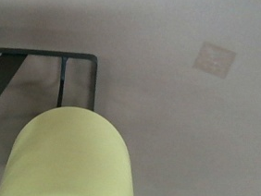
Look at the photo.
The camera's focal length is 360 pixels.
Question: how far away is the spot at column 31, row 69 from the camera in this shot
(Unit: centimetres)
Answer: 28.8 centimetres

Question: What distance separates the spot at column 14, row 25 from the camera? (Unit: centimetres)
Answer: 27.5 centimetres

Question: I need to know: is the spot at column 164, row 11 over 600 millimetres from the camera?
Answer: no

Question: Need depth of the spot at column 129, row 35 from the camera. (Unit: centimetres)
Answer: 28.9 centimetres

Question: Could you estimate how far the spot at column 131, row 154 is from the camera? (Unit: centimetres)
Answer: 32.6 centimetres

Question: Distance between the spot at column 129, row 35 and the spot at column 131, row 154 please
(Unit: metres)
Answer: 0.107 metres

